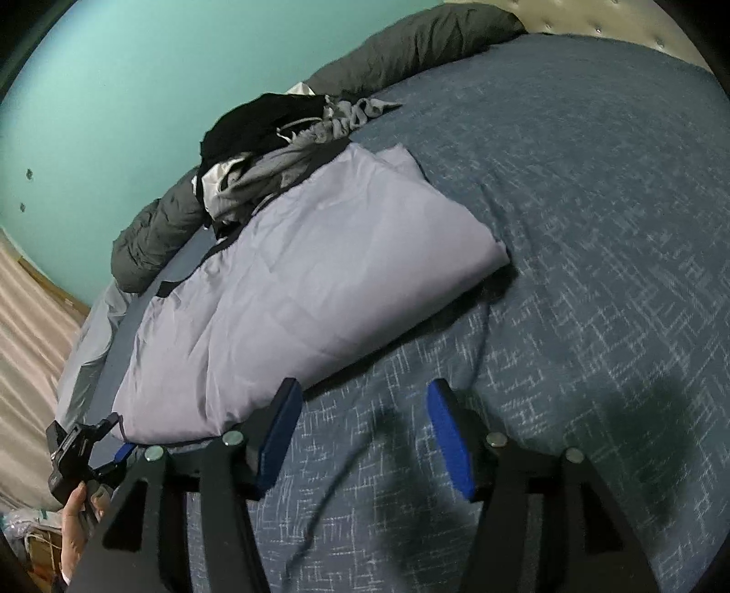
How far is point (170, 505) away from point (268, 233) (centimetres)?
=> A string stretched from point (170, 505) to point (268, 233) would measure 28.2 centimetres.
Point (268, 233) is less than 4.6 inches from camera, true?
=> No.
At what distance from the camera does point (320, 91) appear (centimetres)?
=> Point (320, 91) appears at a camera distance of 59.5 centimetres.
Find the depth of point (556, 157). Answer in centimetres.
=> Relative to the camera, point (556, 157) sits at a depth of 17.6 centimetres.
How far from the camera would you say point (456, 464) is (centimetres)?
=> The depth of point (456, 464) is 7.6 centimetres.
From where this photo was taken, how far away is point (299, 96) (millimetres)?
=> Point (299, 96) has a depth from the camera of 502 millimetres.
